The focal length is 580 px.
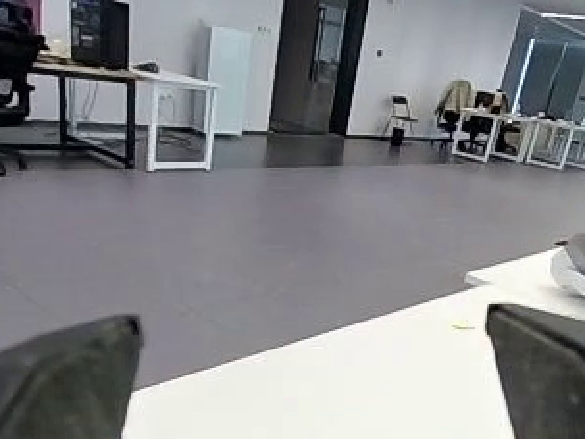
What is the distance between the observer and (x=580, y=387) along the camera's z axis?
0.067m

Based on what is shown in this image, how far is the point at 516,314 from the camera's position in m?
0.087

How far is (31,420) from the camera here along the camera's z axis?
62 millimetres

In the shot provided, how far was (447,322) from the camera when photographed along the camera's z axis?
82.2 cm
